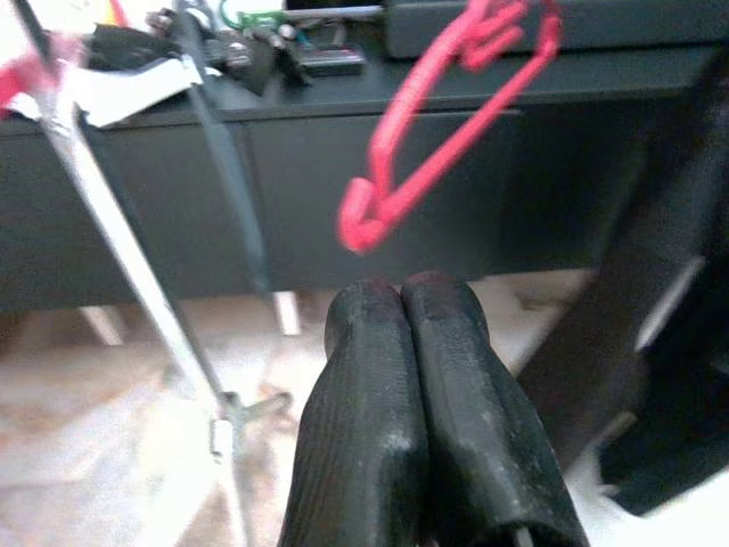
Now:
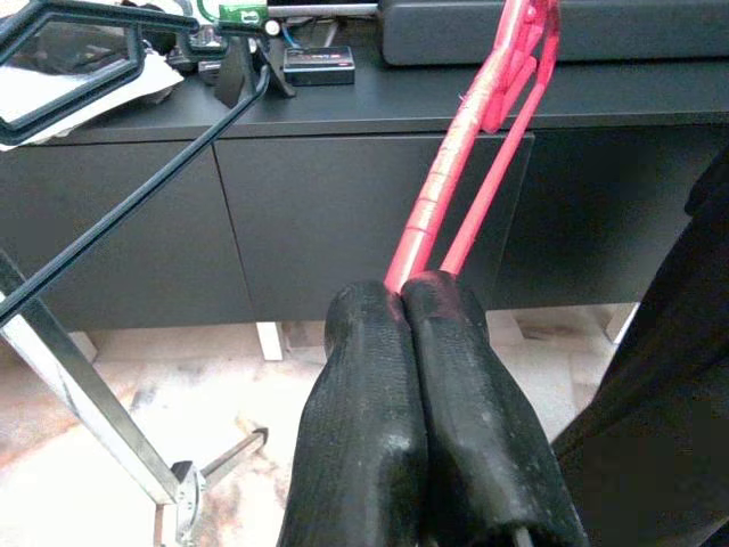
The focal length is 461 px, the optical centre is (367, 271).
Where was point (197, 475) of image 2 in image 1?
[238, 407]
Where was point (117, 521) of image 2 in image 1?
[158, 474]
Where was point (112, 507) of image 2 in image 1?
[152, 463]
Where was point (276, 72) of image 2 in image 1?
[294, 65]
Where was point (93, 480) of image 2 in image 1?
[134, 441]
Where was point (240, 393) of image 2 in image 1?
[263, 364]
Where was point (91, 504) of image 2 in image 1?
[134, 461]
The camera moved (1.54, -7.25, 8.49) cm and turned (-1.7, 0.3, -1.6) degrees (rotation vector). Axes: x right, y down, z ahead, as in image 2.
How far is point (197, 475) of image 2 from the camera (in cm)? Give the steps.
In image 1: (238, 407)
Lens distortion: small
Corrected for the turn = (238, 407) rotated by (1.7, -0.3, 1.6) degrees = (233, 389)
Parallax in y = 389 - 475 = -86 px
Pixels from centre = 389 - 271 = 118 px
Depth = (focal length * move down - pixels from centre * move ahead) / parallax = (461 * (-7.25) - 118 * 8.49) / (-86) = (-3342.25 - 1001.82) / (-86) = -4344.07 / (-86) = 50.5 cm
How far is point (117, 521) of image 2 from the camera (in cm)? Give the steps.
In image 1: (158, 474)
Lens distortion: small
Corrected for the turn = (158, 474) rotated by (1.7, -0.3, 1.6) degrees = (152, 452)
Parallax in y = 452 - 521 = -69 px
Pixels from centre = 452 - 271 = 181 px
Depth = (focal length * move down - pixels from centre * move ahead) / parallax = (461 * (-7.25) - 181 * 8.49) / (-69) = (-3342.25 - 1536.69) / (-69) = -4878.94 / (-69) = 70.7 cm
